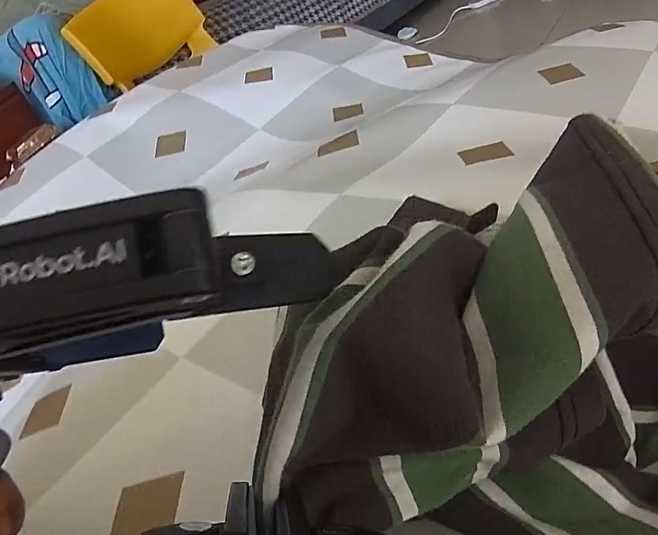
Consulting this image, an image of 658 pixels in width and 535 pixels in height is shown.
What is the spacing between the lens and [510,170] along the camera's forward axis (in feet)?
1.446

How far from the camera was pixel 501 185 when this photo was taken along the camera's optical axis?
0.422m

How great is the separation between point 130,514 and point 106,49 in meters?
0.921

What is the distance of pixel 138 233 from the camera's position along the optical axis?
0.355 feet

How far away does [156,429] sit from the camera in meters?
0.351

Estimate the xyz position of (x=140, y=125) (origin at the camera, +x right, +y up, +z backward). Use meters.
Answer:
(-0.281, 0.224, -0.850)

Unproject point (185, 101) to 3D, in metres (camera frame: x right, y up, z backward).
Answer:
(-0.215, 0.265, -0.875)

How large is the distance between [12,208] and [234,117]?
1.137 ft

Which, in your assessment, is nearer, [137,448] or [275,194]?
[137,448]

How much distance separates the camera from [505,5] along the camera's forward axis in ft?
5.794

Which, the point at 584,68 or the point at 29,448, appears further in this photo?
the point at 584,68

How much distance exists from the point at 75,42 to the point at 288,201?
2.193ft

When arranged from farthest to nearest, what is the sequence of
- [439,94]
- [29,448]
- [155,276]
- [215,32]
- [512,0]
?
[512,0], [215,32], [439,94], [29,448], [155,276]

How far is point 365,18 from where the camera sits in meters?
1.594

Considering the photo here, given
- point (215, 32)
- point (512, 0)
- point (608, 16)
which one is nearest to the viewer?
point (215, 32)

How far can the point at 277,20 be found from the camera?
4.351ft

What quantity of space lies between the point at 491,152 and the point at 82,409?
39.3 cm

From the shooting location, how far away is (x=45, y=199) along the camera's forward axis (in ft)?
2.463

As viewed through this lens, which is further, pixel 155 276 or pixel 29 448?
pixel 29 448

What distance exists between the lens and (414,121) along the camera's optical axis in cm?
58.7

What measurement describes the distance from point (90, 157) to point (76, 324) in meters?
0.783

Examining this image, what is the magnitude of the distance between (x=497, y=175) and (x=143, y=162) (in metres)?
0.542

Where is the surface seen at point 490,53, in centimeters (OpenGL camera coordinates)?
(43.4, 57.2, -144.4)
